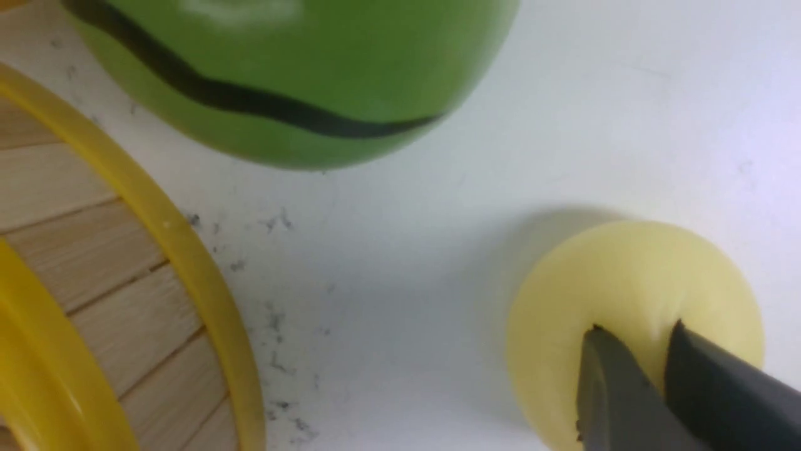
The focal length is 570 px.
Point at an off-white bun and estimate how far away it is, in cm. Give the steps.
Pixel: (635, 276)
Edges: (511, 374), (737, 269)
Span in the image = sqrt((737 - 511)^2 + (374 - 269)^2) = 249 px
True span: about 5.4 cm
Depth = focal length * true span / span in the image = 570 * 5.4 / 249 = 12.4 cm
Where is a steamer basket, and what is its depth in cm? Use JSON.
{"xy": [129, 376], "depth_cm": 11.1}
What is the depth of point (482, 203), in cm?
14.0
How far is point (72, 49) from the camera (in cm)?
14.3
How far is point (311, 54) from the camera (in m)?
0.08
